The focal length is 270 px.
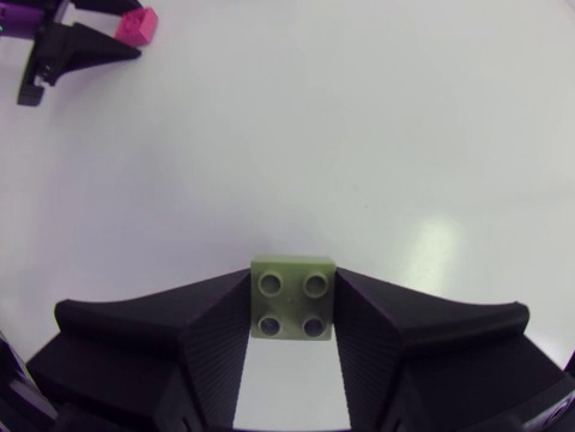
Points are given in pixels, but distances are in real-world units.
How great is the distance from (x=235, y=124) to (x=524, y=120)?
0.24 metres

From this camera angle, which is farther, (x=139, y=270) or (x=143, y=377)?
(x=139, y=270)

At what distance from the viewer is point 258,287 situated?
99mm

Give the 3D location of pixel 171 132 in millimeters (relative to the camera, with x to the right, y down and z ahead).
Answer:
(-83, -59, 176)

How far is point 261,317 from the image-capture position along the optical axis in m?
0.10

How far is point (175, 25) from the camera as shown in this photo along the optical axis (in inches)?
7.19

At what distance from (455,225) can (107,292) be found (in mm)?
261

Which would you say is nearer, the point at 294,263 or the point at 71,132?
the point at 294,263

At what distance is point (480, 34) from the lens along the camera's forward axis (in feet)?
0.55

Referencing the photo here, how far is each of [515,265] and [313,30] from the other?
244mm

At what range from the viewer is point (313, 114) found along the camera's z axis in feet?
0.56

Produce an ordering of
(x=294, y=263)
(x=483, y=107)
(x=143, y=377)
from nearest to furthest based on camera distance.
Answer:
(x=143, y=377) < (x=294, y=263) < (x=483, y=107)

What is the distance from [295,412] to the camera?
160 millimetres

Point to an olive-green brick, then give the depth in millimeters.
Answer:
(294, 298), 101 millimeters

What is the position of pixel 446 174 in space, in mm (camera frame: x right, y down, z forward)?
(109, -27, 163)

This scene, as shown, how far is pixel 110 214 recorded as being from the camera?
0.577ft

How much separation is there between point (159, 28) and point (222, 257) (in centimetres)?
20.9

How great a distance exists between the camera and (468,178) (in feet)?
0.53
